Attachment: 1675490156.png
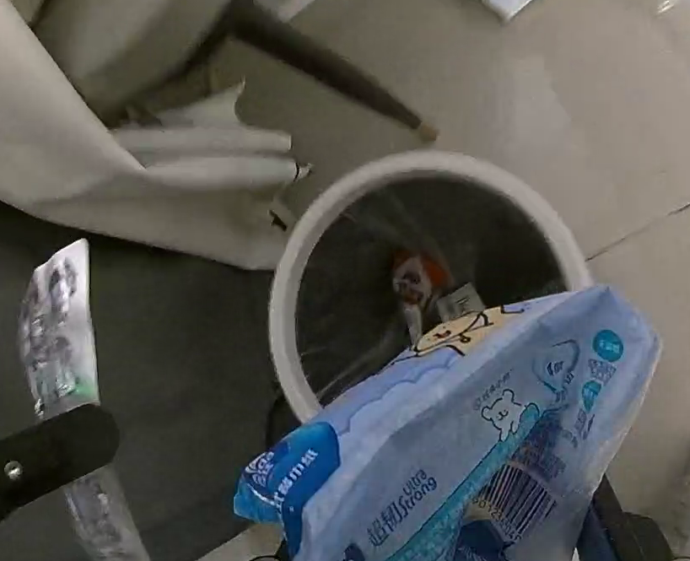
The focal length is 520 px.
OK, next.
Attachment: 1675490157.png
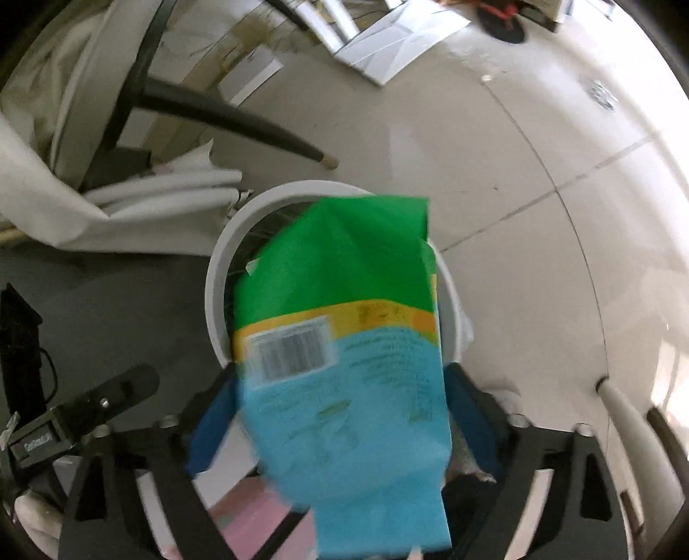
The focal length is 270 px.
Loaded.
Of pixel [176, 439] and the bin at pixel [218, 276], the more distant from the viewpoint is the bin at pixel [218, 276].
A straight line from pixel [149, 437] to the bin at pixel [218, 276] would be 206 mm long.
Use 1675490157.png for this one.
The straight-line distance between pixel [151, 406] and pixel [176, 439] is 376 mm.
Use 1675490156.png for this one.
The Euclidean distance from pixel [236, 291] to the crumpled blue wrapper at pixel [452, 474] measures 599 mm.
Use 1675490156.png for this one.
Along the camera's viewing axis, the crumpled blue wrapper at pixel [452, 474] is 77 mm out.
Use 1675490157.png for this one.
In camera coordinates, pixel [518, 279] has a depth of 356 mm.
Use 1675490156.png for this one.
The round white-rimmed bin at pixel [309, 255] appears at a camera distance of 418 mm.
